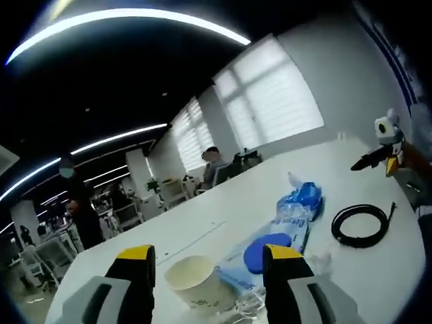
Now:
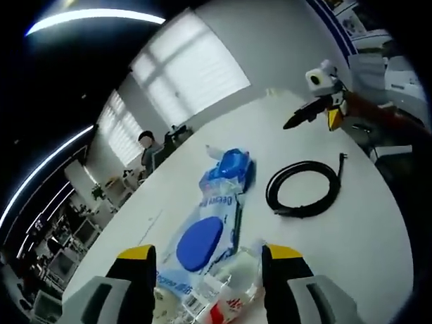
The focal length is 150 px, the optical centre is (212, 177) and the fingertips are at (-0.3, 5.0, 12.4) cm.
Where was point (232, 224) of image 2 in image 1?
[301, 242]
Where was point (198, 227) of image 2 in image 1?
[267, 239]
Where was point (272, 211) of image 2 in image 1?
[334, 238]
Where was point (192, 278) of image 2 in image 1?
[255, 278]
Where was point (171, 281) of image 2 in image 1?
[232, 277]
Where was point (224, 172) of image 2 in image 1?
[301, 199]
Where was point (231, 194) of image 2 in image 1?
[304, 218]
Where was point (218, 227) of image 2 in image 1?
[286, 243]
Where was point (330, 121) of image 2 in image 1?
[388, 168]
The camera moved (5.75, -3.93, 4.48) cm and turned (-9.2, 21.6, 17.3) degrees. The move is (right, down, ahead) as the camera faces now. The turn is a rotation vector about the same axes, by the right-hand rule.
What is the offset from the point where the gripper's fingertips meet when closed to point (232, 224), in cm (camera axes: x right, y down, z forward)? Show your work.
In image 1: (301, 242)
Lens distortion: too large to triangulate
Estimated depth ≈ 23.8 cm
Right of the camera ≈ 3.4 cm
Down from the camera ≈ 7.7 cm
From the fingertips = (right, down, depth) − fingertips = (3.4, 7.7, 23.8) − (-0.3, 5.0, 12.4) = (3.7, 2.7, 11.4) cm
If I closed now, would that point be between the fingertips? no
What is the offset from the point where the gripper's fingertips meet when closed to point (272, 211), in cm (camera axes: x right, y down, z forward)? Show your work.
In image 1: (334, 238)
Lens distortion: too large to triangulate
Estimated depth ≈ 23.0 cm
Right of the camera ≈ 10.0 cm
Down from the camera ≈ 5.6 cm
From the fingertips = (right, down, depth) − fingertips = (10.0, 5.6, 23.0) − (-0.3, 5.0, 12.4) = (10.3, 0.6, 10.6) cm
If I closed now, would that point be between the fingertips? no
